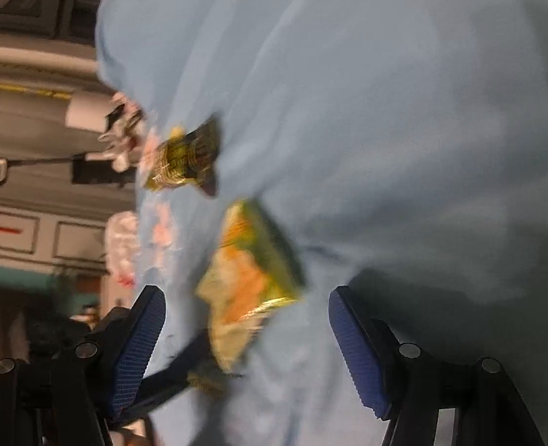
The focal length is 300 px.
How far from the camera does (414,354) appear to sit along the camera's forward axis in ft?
0.243

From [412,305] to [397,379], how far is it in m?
0.034

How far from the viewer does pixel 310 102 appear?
0.159 metres

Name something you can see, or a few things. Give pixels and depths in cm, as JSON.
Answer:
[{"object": "gold wrapper", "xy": [185, 157], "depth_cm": 24.1}]

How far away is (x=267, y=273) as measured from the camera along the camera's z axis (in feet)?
0.494

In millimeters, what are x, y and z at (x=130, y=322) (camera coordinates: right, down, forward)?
(-45, 33, 86)

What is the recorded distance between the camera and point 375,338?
83 mm

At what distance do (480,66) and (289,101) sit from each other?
120 mm

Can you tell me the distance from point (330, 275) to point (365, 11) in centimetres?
13.5

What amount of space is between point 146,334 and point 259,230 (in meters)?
0.094

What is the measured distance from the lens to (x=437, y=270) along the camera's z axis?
0.091m

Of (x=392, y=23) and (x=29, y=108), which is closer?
(x=392, y=23)

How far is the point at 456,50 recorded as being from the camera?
3.38 inches

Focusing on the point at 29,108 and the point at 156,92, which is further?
the point at 29,108

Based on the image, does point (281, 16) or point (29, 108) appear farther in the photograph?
point (29, 108)

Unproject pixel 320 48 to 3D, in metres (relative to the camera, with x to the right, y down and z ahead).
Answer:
(0.029, -0.101, 0.155)

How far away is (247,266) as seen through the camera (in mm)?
159

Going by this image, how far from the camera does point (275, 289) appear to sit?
0.473ft
